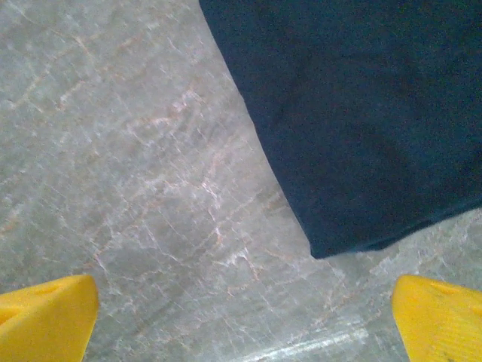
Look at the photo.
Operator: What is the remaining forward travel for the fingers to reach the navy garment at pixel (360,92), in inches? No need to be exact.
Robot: 6 in
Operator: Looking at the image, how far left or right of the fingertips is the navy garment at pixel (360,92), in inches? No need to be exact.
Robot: 3 in to the right
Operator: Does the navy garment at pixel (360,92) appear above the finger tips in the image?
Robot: yes
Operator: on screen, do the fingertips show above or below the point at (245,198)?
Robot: below
